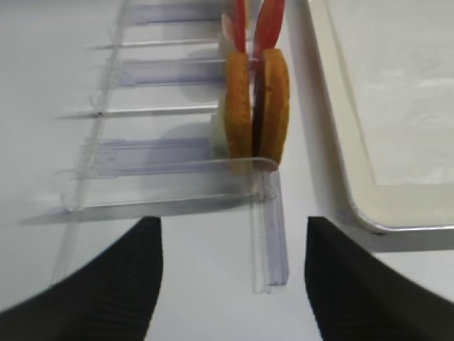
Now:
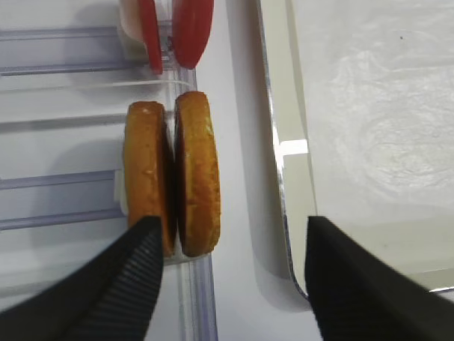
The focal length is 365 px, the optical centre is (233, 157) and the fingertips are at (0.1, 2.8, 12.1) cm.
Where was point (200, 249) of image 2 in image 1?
[274, 139]
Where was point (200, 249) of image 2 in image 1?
[274, 138]
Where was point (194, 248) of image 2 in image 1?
[269, 134]
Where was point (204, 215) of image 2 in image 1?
[278, 99]
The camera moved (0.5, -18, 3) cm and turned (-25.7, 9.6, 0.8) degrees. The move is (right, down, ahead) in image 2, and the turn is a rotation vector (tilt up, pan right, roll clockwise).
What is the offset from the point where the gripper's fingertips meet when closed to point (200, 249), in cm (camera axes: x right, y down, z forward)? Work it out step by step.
Match in image 1: (274, 139)
Lens distortion: small
Corrected for the turn = (274, 139) rotated by (25.7, -9.6, -0.8) degrees = (211, -41)
Parallax in y = -41 − 249 = -290 px
Pixels from centre = -41 − 157 = -198 px
Depth = (focal length × move down − pixels from centre × move ahead) ÷ parallax = (365 × (-18) − (-198) × 3) ÷ (-290) = (-6570 − (-594)) ÷ (-290) = -5976 ÷ (-290) = 20.6 cm
Right of the camera = (x − centre x) × depth ÷ focal length = (200 − 233) × 20.6 ÷ 365 = -1.9 cm
Down from the camera = (y − centre y) × depth ÷ focal length = (249 − 157) × 20.6 ÷ 365 = 5.2 cm
Offset = (right, down, depth) − fingertips = (-1.9, 5.2, 20.6) − (0.1, 2.8, 12.1) = (-2.0, 2.4, 8.5) cm
Between the fingers? no
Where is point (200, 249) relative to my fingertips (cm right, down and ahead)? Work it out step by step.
Match in image 1: (274, 138)
Lens distortion: small
Corrected for the turn = (274, 138) rotated by (25.7, -9.6, -0.8) degrees = (211, -43)
Parallax in y = -43 − 249 = -292 px
Pixels from centre = -43 − 157 = -200 px
Depth = (focal length × move down − pixels from centre × move ahead) ÷ parallax = (365 × (-18) − (-200) × 3) ÷ (-292) = (-6570 − (-600)) ÷ (-292) = -5970 ÷ (-292) = 20.4 cm
Right of the camera = (x − centre x) × depth ÷ focal length = (200 − 233) × 20.4 ÷ 365 = -1.8 cm
Down from the camera = (y − centre y) × depth ÷ focal length = (249 − 157) × 20.4 ÷ 365 = 5.1 cm
Offset = (right, down, depth) − fingertips = (-1.8, 5.1, 20.4) − (0.1, 2.8, 12.1) = (-1.9, 2.3, 8.3) cm
Between the fingers? no
